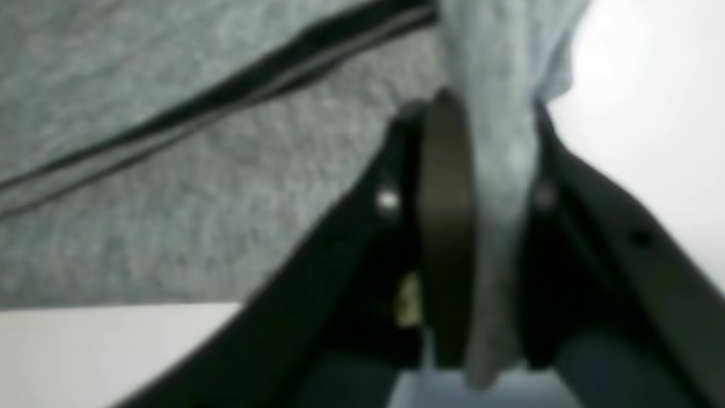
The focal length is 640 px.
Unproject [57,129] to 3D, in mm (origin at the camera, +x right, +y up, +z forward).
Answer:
(-60, 15, 143)

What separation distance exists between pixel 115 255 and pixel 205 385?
84 mm

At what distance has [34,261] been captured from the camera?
0.478ft

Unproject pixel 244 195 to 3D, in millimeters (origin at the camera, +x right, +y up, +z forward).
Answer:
(-22, 2, 133)

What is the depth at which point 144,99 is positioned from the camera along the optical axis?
0.137 m

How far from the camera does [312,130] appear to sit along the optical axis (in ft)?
0.422

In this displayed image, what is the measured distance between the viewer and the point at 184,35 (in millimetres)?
134

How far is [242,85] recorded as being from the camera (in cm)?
13.2

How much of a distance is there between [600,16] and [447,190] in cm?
5.6

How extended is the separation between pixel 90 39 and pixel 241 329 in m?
0.093

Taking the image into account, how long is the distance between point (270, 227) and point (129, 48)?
47 mm

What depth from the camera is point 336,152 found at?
0.416 ft

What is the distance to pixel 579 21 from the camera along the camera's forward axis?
116 millimetres

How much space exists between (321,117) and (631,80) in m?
0.061

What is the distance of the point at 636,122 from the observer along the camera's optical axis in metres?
0.115

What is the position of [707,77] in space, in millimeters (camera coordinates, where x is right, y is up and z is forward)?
(65, 24, 110)

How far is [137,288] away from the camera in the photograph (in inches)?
5.50

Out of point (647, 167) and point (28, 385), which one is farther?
point (28, 385)

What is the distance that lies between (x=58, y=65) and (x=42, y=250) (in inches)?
1.49
